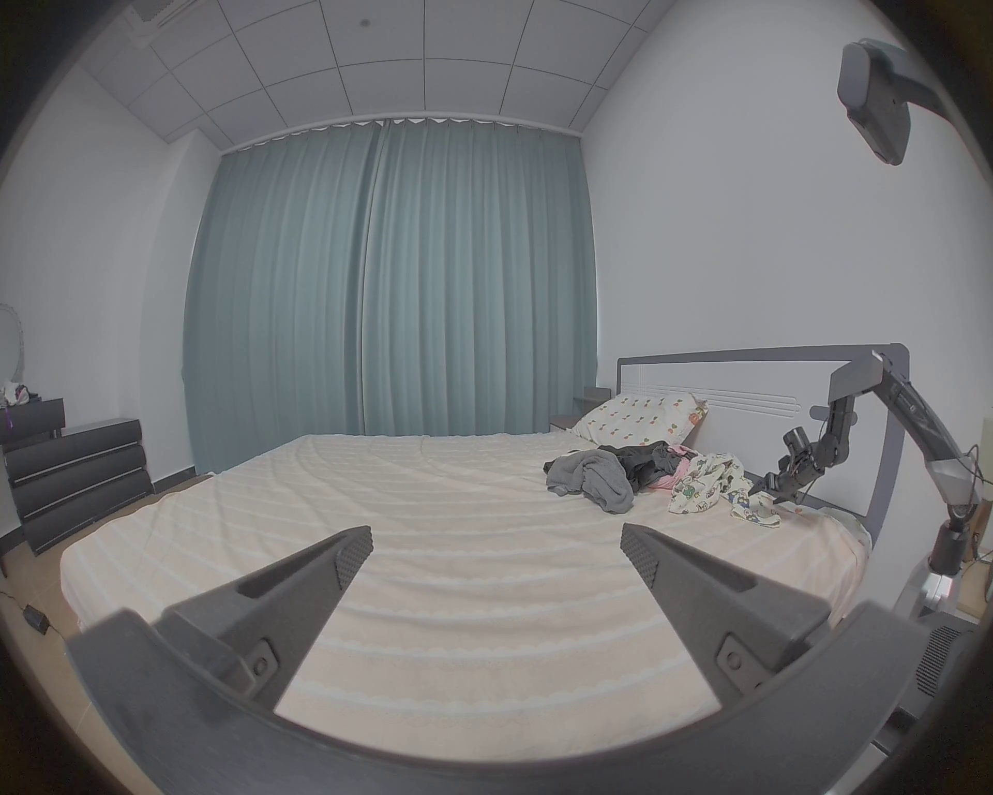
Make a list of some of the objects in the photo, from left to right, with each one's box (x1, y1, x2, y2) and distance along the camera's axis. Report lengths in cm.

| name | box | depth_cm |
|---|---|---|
| teal curtain | [184, 121, 596, 471] | 169.2 |
| gray cloth garment | [546, 449, 634, 513] | 69.9 |
| gray nightstand | [550, 415, 583, 432] | 185.9 |
| white patterned pillow | [573, 393, 708, 447] | 122.3 |
| black cloth garment | [599, 440, 693, 493] | 71.0 |
| white patterned garment | [668, 453, 780, 527] | 66.1 |

